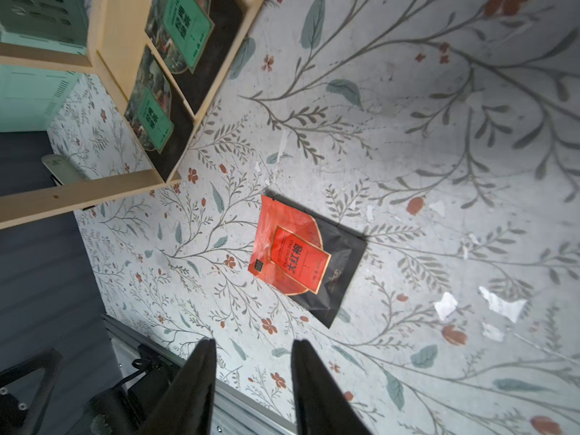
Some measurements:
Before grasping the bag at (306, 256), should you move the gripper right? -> Yes.
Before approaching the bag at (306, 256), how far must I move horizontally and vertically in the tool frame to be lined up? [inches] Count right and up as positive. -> 1.6, -1.2
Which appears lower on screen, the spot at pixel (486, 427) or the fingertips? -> The spot at pixel (486, 427).
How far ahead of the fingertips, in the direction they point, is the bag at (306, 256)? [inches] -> 3.9
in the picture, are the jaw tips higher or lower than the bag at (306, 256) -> Lower.
